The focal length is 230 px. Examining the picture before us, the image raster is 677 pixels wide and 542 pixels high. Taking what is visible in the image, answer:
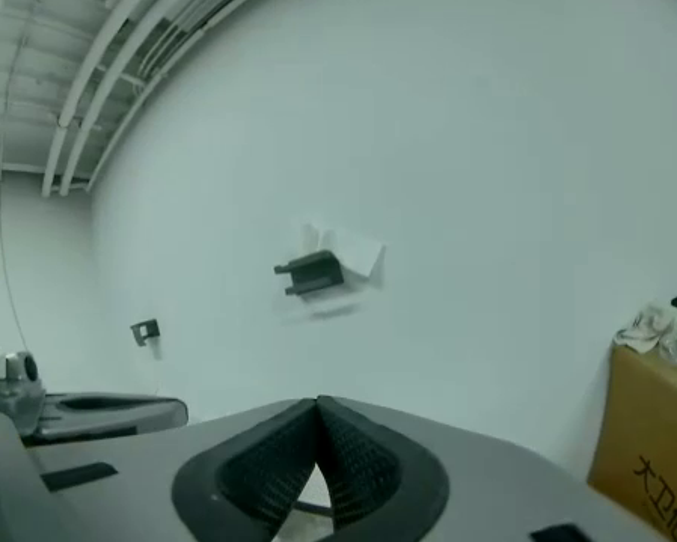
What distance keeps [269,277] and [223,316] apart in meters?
0.288

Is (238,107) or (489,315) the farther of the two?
(238,107)

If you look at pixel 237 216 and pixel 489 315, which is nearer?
pixel 489 315

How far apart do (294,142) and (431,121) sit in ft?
1.383

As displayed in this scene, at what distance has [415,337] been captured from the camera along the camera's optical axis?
0.604 metres

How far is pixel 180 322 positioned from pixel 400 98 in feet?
4.170

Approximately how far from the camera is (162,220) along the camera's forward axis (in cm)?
95.9

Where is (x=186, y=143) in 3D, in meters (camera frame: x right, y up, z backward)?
(-0.705, 0.617, -0.881)

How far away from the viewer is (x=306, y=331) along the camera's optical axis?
0.715 metres

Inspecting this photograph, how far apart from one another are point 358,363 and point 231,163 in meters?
0.852

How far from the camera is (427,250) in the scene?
0.586m

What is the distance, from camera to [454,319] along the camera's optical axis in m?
0.568

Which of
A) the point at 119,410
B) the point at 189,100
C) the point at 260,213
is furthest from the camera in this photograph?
the point at 189,100

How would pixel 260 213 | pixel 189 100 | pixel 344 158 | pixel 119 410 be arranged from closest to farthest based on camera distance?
pixel 119 410 → pixel 344 158 → pixel 260 213 → pixel 189 100

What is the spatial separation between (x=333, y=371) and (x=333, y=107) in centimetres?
83.6

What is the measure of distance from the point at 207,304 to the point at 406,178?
881 mm

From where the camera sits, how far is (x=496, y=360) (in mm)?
529

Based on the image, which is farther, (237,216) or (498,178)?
(237,216)

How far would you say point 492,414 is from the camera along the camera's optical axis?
1.732 ft

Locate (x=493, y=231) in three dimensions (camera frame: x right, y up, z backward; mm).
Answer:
(393, 104, -526)

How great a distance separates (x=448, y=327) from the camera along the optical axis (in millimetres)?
574

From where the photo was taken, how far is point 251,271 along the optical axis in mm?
780

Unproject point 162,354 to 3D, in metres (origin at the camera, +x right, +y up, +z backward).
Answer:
(-1.004, -0.471, -1.044)
